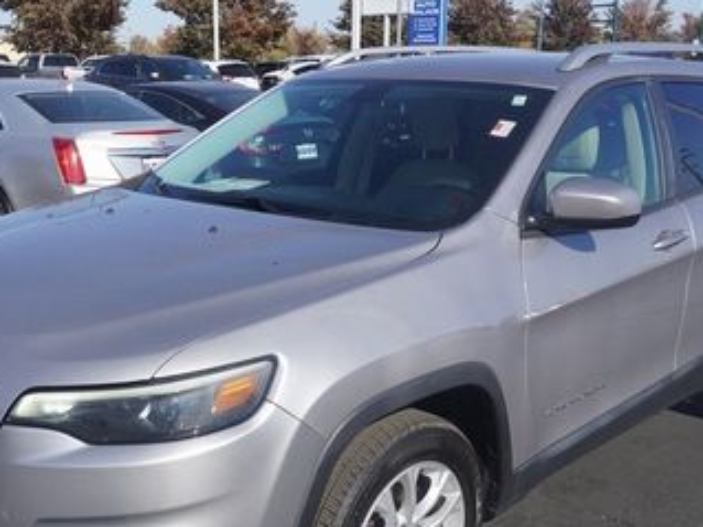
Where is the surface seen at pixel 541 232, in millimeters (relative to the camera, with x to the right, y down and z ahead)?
(614, -97, 3330)

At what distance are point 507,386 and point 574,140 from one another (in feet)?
3.42

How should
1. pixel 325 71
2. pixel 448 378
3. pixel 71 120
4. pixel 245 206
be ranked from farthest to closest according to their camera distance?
pixel 71 120 → pixel 325 71 → pixel 245 206 → pixel 448 378

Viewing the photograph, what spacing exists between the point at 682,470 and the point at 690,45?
80.9 inches

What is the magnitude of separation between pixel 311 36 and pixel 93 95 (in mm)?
47689

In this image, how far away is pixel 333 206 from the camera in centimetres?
348

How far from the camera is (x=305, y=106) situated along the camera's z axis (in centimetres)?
416

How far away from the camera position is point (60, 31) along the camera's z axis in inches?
1405

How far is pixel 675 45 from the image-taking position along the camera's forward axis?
4.78m

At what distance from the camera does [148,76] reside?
819 inches

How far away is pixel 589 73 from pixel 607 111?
169 millimetres

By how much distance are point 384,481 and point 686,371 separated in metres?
2.03

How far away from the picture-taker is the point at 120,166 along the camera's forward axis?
8171 millimetres

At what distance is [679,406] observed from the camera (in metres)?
5.35

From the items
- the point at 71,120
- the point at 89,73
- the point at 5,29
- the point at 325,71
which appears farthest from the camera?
the point at 5,29

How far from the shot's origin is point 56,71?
963 inches

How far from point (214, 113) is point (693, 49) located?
841cm

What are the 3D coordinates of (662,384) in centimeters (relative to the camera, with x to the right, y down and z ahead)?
(123, 49, 406)

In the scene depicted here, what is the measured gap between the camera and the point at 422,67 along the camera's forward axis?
4.17 meters

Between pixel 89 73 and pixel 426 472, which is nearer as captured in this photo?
pixel 426 472

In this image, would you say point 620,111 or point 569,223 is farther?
point 620,111

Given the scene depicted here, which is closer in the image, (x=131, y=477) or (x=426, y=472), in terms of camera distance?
(x=131, y=477)

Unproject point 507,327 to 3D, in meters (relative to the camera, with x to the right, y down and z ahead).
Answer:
(0.47, 0.20, 3.08)
